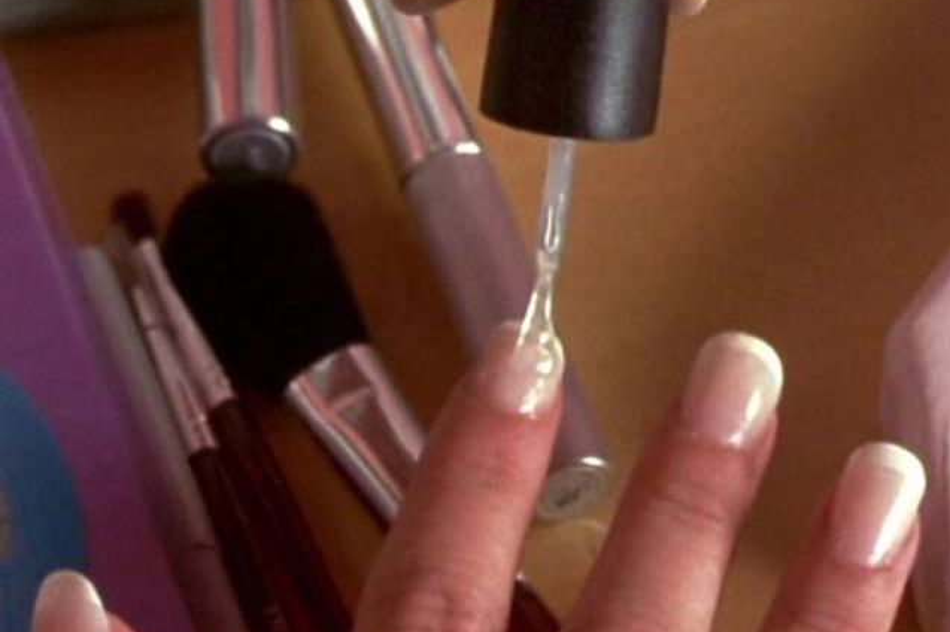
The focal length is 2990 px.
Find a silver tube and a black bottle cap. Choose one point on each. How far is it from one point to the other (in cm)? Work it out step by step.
Silver tube: pixel (458, 197), depth: about 46.0 cm
Black bottle cap: pixel (577, 51), depth: about 38.4 cm
Gap in the image plane: about 2.2 cm
Depth gap = 46.0 - 38.4 = 7.6 cm
Straight-line distance = sqrt(gap in the image plane^2 + depth gap^2) = sqrt(2.2^2 + 7.6^2) = 7.9 cm
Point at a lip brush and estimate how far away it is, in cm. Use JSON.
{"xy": [243, 455], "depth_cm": 43.9}
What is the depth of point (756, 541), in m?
0.431
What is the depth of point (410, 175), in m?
0.467
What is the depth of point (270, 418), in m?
0.452
